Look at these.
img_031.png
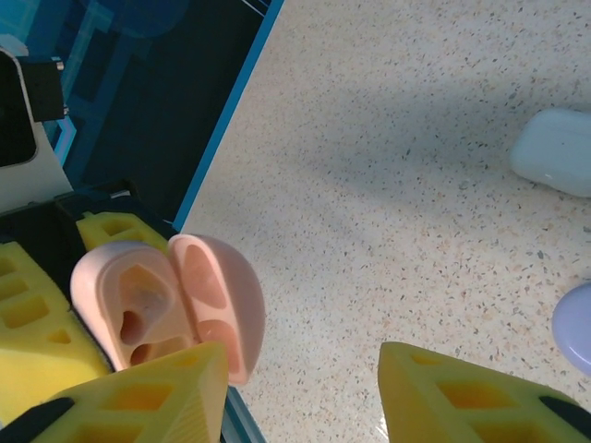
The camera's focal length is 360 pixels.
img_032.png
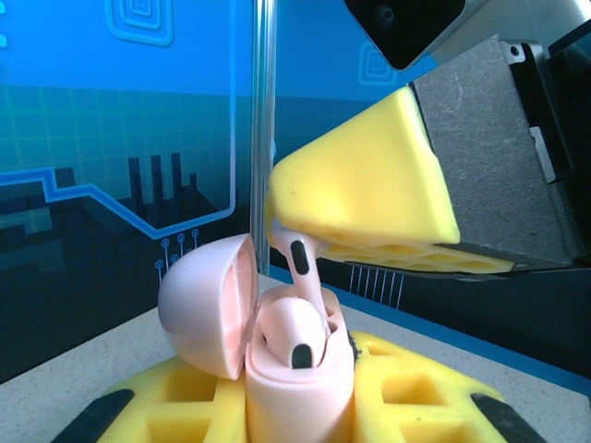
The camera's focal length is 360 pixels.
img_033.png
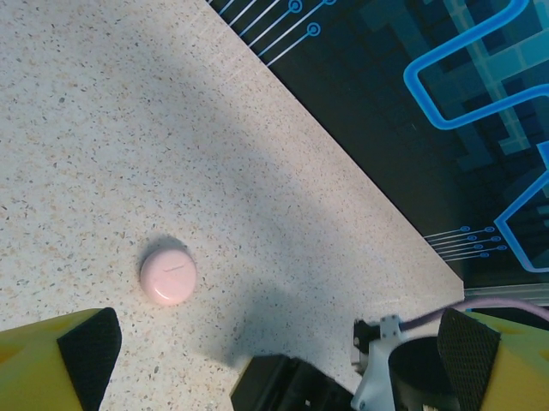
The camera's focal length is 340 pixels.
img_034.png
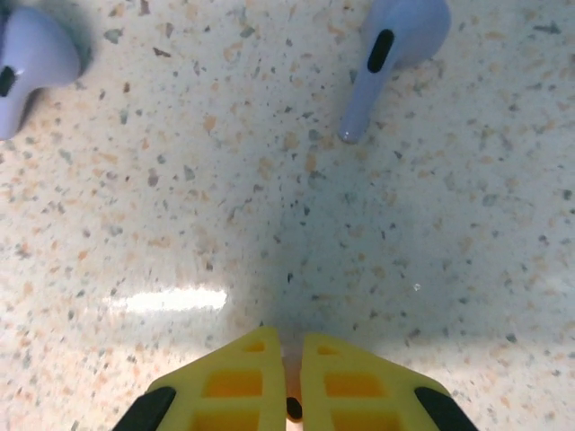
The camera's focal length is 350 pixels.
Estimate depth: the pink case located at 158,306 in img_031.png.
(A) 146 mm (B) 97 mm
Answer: B
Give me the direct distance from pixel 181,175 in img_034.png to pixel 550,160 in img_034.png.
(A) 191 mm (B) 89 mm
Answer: B
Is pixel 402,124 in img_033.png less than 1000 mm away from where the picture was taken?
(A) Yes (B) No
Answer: A
